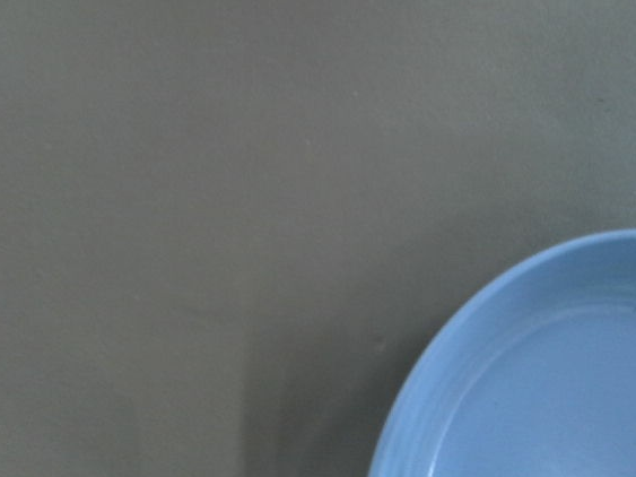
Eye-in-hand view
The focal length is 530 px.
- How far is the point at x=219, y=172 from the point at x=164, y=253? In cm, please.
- In the real scene, the point at x=219, y=172 and the point at x=164, y=253 are separated by 3.3 centimetres, point to point.
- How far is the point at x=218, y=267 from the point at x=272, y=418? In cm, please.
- In the real scene, the point at x=218, y=267 and the point at x=272, y=418 are separated by 5.3 centimetres, point to point.
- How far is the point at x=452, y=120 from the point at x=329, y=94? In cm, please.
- In the real scene, the point at x=452, y=120 and the point at x=329, y=94 are separated by 4.8 centimetres, point to point.
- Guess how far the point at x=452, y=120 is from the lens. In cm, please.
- The camera is separated from the point at x=452, y=120 by 19.9 centimetres.
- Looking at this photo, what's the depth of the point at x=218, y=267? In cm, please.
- The distance between the lens and the point at x=218, y=267 is 17.6 centimetres.
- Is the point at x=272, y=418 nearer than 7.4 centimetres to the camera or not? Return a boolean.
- false
